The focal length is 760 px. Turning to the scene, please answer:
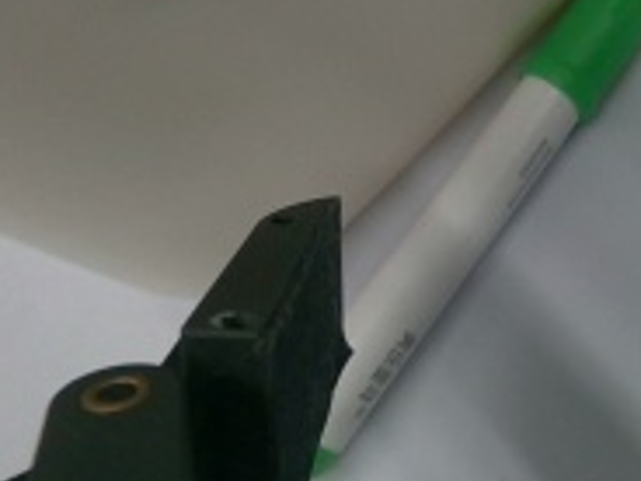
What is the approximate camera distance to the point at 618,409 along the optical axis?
13.2 cm

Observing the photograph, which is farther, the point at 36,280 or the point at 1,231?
the point at 36,280

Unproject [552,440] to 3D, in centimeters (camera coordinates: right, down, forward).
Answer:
(4.2, 3.7, 13.5)

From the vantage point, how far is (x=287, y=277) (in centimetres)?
8.2

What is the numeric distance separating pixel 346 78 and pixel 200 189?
0.029 metres

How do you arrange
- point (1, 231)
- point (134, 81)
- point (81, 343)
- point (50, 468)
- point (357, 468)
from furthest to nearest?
point (81, 343), point (357, 468), point (1, 231), point (134, 81), point (50, 468)

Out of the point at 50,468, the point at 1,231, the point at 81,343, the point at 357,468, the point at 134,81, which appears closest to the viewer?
the point at 50,468

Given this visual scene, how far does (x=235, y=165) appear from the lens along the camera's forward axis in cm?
12.2

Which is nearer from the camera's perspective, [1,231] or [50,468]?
[50,468]

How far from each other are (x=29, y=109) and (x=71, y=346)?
0.331 ft

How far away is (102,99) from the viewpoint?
0.321 ft

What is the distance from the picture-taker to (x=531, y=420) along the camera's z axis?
5.42 inches

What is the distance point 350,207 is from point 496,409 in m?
0.049

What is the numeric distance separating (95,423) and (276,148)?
66mm

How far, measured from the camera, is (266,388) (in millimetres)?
72

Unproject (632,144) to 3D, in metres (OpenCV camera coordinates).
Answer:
(0.064, -0.020, 0.147)

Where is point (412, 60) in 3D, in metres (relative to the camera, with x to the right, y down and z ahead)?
(0.016, -0.031, 0.130)

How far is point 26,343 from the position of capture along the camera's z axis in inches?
7.49

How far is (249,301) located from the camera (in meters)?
0.078

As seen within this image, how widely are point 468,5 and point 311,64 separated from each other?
34 millimetres

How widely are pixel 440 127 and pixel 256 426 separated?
0.313 feet

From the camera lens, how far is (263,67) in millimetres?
108

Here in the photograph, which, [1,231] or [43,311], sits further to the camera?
[43,311]
